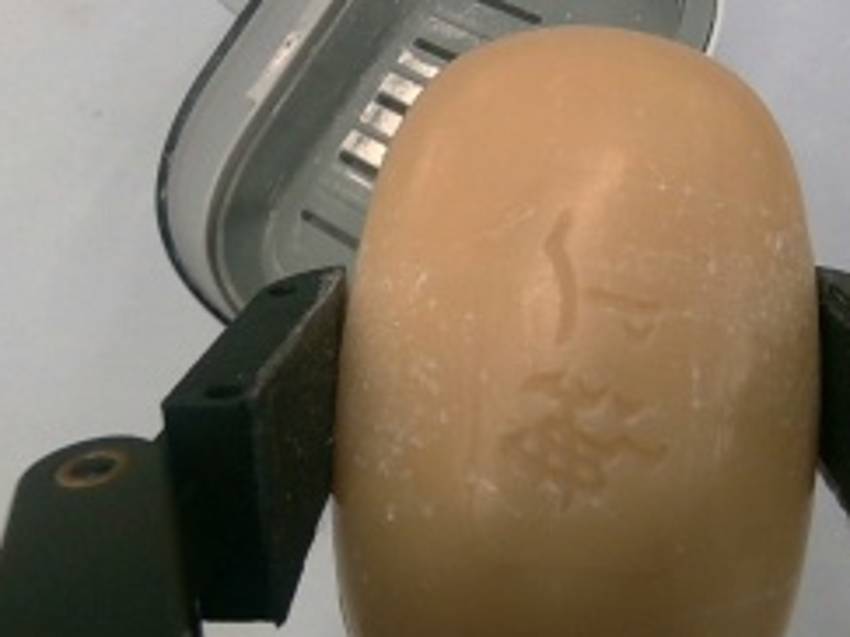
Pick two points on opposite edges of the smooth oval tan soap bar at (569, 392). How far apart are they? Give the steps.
True size ≈ 5.4 cm
Edges: (342, 386), (814, 399)
Apparent size = sqrt((814 - 342)^2 + (399 - 386)^2) = 472 px
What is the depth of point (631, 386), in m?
0.08
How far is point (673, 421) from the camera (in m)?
0.08
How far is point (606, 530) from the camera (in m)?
0.07
